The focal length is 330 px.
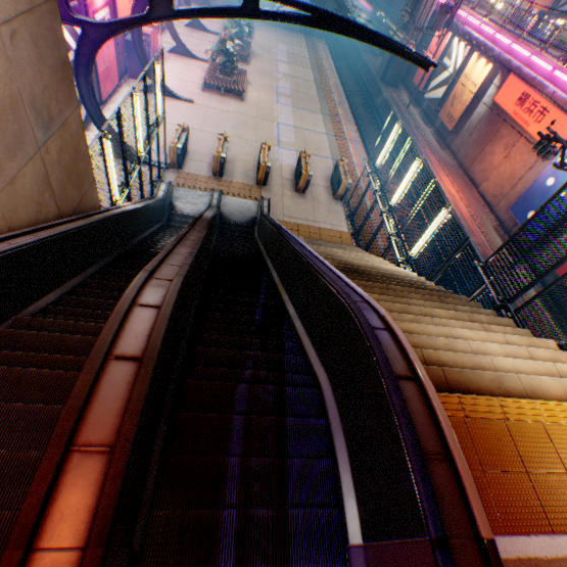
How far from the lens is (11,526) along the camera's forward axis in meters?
2.15

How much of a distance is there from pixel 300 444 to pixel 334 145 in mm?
20257

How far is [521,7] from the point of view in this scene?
3747 centimetres

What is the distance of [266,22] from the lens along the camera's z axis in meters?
34.2

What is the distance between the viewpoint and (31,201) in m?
4.66

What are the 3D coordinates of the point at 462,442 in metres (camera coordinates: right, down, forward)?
(1.73, 1.53, 3.23)

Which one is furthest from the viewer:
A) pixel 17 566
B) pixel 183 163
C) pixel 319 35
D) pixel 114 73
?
pixel 319 35

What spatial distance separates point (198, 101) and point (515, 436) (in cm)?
2186

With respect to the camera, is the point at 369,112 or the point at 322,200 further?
the point at 369,112

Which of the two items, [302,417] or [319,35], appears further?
[319,35]

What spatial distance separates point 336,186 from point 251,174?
4.27 m

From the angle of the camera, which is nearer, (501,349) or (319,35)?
(501,349)

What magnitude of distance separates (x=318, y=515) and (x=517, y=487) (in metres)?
1.96

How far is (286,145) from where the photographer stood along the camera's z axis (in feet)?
61.3

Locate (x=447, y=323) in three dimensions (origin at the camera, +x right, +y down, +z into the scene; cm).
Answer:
(281, 66, 560)

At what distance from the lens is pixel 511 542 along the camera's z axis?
9.19ft

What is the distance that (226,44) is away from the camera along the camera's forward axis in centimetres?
1923

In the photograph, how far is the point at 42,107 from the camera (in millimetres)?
4548

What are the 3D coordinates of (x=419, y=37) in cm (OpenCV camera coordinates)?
(1194, -2169, 2766)

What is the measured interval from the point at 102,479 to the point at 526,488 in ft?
11.7

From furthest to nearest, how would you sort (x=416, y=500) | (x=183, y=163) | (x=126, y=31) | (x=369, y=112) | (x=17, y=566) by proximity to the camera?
1. (x=369, y=112)
2. (x=183, y=163)
3. (x=126, y=31)
4. (x=416, y=500)
5. (x=17, y=566)

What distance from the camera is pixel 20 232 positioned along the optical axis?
13.9 ft

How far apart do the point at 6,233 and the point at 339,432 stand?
474 cm
